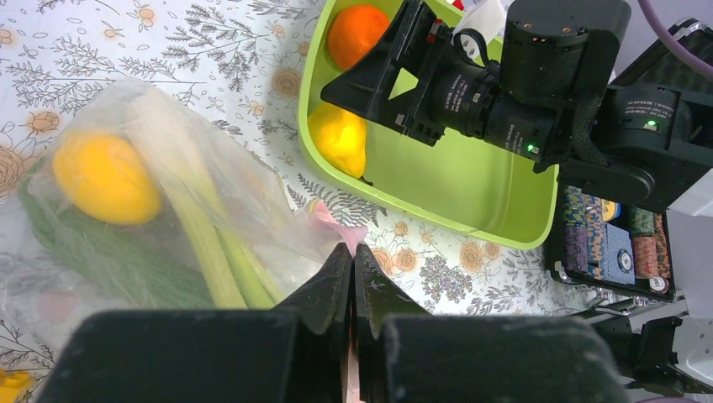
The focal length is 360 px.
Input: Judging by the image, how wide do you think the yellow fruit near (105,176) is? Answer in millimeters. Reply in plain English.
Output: 57 millimeters wide.
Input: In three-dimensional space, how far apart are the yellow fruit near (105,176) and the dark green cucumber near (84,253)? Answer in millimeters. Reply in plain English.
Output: ~74 millimeters
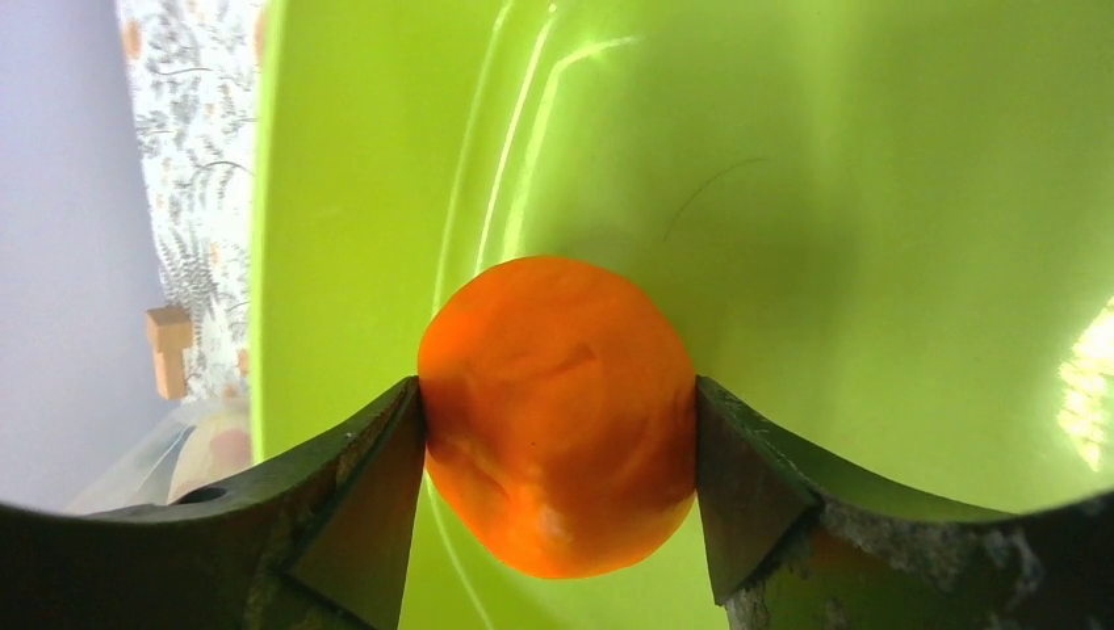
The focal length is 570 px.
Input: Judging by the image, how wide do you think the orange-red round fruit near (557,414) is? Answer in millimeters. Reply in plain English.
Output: 62 millimeters wide.
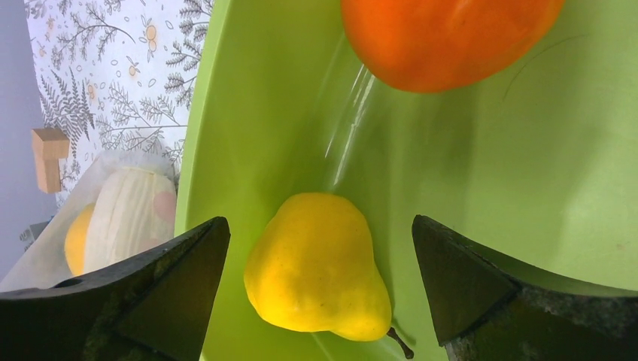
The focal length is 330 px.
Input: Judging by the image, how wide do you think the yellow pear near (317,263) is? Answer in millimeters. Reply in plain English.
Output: 67 millimeters wide.
